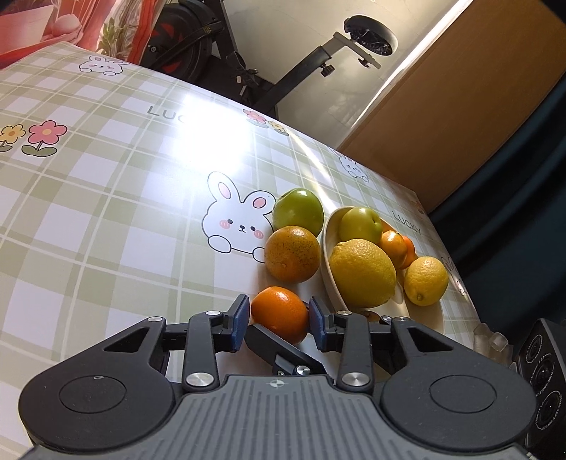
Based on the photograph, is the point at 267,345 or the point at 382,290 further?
the point at 382,290

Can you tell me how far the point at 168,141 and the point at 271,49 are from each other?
3.733ft

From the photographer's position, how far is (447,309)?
34.5 cm

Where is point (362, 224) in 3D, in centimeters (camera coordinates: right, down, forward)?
(8.3, -1.5, 25.2)

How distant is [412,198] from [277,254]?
0.525m

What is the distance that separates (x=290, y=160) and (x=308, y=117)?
3.581 feet

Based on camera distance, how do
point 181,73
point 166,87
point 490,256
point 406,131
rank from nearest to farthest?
point 166,87
point 490,256
point 406,131
point 181,73

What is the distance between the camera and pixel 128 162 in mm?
190

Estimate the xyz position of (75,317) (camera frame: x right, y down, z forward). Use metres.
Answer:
(-0.109, 0.042, 0.108)

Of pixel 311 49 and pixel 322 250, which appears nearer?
pixel 322 250

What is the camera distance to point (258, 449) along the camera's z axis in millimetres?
38

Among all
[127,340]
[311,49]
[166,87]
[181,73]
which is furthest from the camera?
[311,49]

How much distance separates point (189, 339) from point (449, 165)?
710 mm

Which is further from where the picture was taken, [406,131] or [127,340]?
[406,131]

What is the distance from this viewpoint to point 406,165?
60.7 cm

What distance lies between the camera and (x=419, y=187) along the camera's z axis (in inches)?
24.74

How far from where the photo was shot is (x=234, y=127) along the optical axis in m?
0.318

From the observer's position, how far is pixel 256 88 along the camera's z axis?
90.3cm

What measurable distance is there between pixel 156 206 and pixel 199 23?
3.321 feet

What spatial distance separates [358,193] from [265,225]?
217 millimetres

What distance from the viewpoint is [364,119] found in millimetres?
581

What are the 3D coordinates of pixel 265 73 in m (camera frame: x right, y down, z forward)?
(-0.061, -0.812, 1.115)

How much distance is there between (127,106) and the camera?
23.0 centimetres
